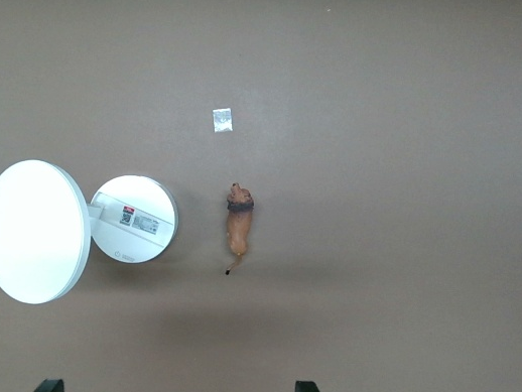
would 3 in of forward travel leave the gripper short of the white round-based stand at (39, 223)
yes

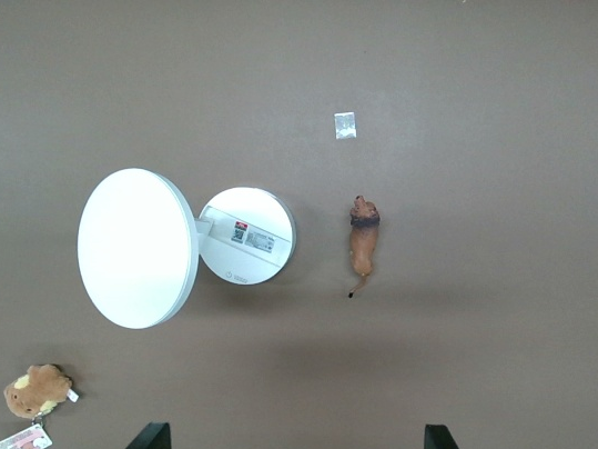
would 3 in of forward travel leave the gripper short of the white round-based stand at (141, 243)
yes

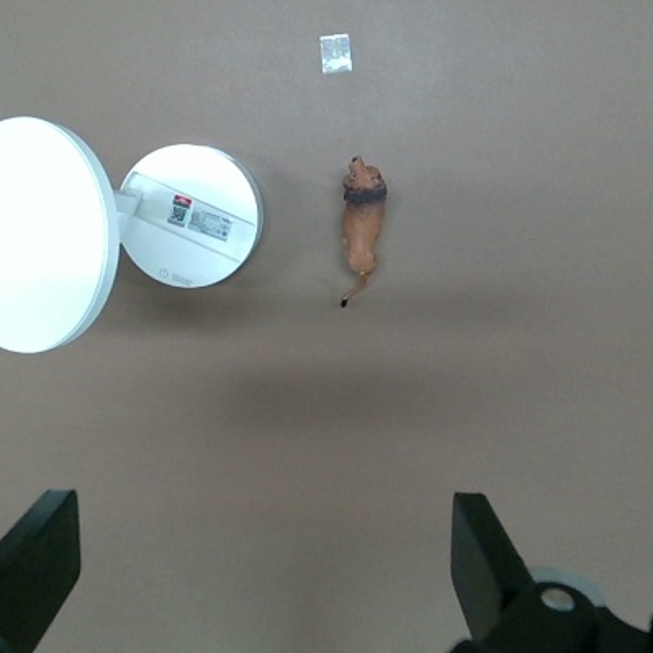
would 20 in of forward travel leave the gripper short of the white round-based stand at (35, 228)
no

